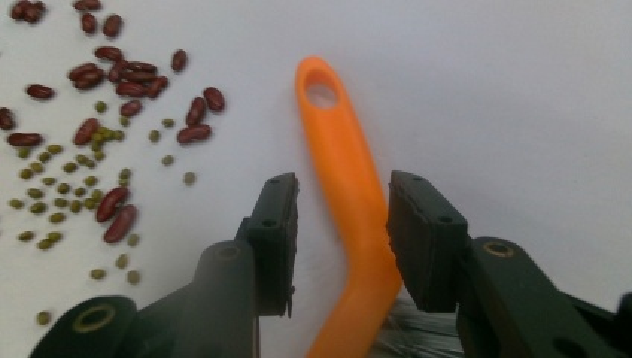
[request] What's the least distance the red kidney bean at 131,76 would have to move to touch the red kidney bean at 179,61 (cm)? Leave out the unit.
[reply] 1.0
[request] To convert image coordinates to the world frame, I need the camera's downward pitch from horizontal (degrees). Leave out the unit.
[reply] 65
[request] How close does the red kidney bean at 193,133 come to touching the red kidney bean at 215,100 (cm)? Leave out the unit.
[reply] 1.0
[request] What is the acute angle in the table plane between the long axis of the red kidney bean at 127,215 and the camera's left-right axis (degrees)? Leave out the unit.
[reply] 66
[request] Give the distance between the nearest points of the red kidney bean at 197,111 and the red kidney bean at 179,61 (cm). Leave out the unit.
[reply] 2.6
